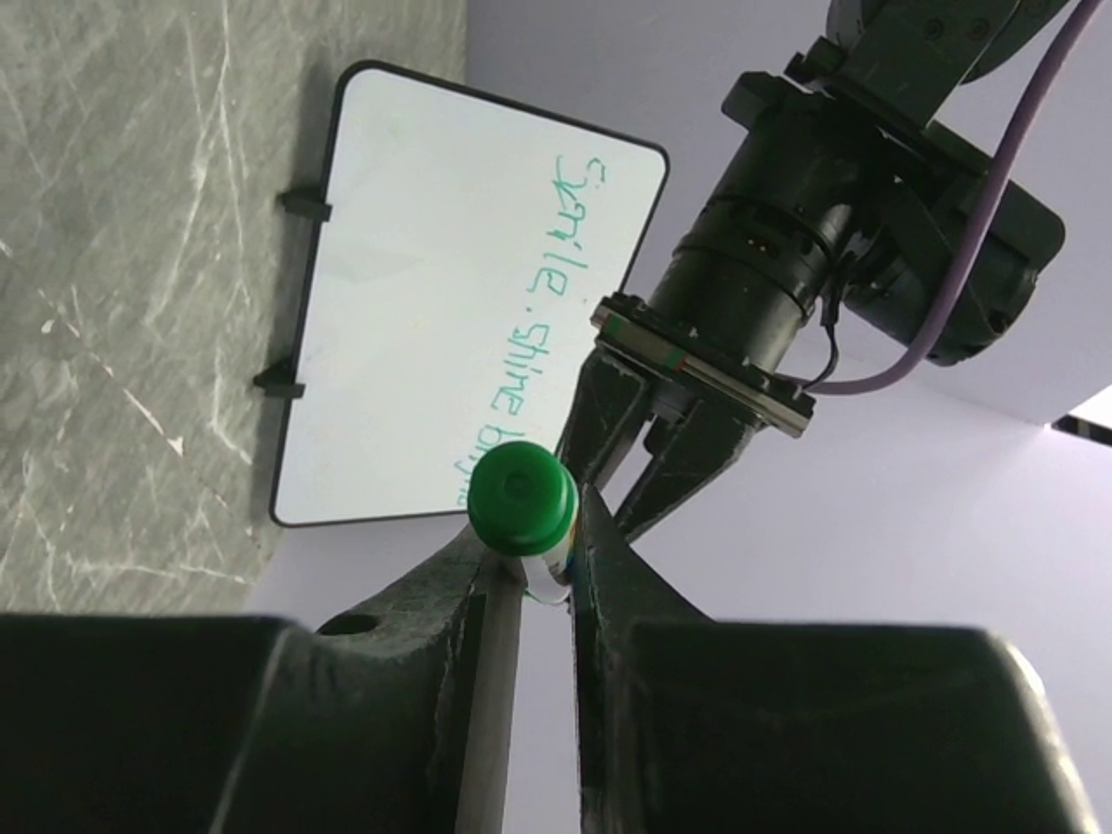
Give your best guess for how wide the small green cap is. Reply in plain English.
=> The small green cap is approximately 0.017 m in width.
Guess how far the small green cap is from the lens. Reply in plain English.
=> The distance from the camera to the small green cap is 0.104 m.
